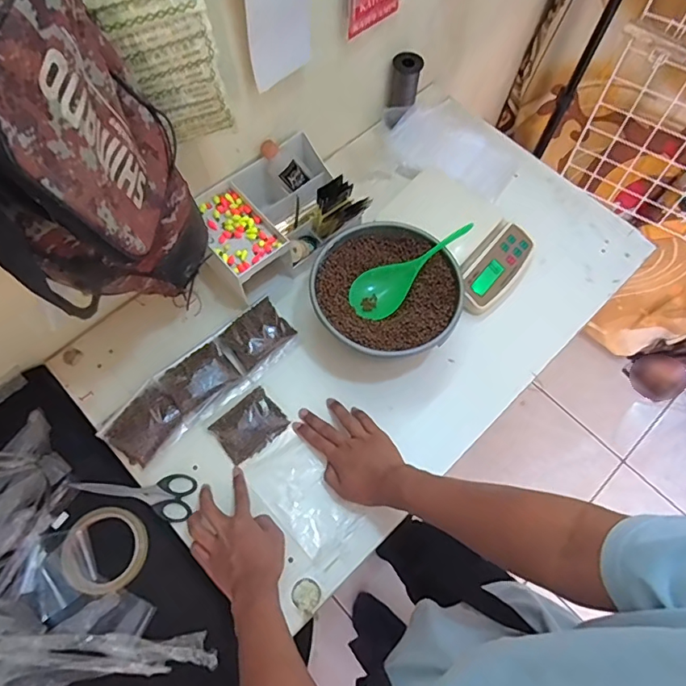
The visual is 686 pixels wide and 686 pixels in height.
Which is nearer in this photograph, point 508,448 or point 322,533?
point 322,533

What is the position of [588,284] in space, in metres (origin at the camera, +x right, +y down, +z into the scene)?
(0.388, -0.092, 0.799)

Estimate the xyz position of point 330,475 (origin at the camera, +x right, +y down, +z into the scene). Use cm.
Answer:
(-1.6, 16.7, 63.7)

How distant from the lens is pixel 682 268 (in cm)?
117.1

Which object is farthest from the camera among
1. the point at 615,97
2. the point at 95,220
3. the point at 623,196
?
the point at 623,196

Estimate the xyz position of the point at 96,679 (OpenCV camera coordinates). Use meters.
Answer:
(-0.266, 0.363, 0.546)

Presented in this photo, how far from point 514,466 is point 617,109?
86.1cm

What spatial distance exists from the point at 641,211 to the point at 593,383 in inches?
21.37

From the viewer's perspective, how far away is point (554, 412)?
4.612 ft

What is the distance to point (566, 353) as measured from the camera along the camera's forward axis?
149.5cm

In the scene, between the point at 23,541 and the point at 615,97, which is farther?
the point at 615,97

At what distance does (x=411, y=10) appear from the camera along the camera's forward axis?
0.775 m

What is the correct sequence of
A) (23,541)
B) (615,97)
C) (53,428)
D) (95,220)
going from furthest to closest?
1. (615,97)
2. (53,428)
3. (23,541)
4. (95,220)

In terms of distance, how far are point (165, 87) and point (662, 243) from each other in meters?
1.101

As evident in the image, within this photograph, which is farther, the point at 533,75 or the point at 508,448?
the point at 508,448

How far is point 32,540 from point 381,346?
1.571ft

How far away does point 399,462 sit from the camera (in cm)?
60.3

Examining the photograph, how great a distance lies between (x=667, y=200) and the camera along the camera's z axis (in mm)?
1061

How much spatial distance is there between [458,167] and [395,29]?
236mm

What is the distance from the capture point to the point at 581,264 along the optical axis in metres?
0.808

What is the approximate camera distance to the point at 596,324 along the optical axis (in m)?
1.409

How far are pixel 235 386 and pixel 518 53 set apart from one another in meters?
0.982

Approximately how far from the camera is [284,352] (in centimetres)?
72.5
